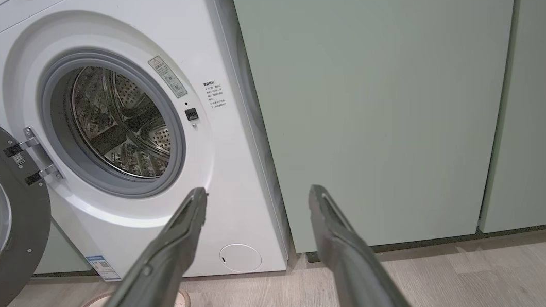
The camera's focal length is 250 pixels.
closest between the surface at <202, 257> and the surface at <276, 124>:
The surface at <276, 124>
the surface at <499, 107> → the surface at <292, 270> length:
59 centimetres
measured depth of the surface at <292, 270>:
69 centimetres
